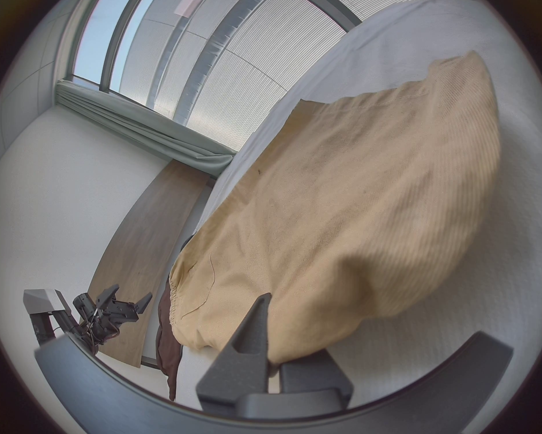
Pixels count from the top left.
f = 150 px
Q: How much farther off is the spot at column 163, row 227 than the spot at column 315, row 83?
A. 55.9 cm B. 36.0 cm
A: A. 55.9 cm
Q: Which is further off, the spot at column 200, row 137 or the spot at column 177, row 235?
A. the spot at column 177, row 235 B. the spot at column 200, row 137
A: B. the spot at column 200, row 137
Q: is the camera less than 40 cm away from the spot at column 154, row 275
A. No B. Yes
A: A. No
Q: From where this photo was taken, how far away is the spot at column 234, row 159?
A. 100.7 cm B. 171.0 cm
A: A. 100.7 cm
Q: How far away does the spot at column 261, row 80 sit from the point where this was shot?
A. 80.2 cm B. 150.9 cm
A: A. 80.2 cm
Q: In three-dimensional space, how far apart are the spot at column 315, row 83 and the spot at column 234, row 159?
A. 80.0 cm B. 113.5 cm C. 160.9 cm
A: A. 80.0 cm
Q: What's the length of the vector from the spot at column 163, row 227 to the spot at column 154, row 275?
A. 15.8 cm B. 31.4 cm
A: B. 31.4 cm
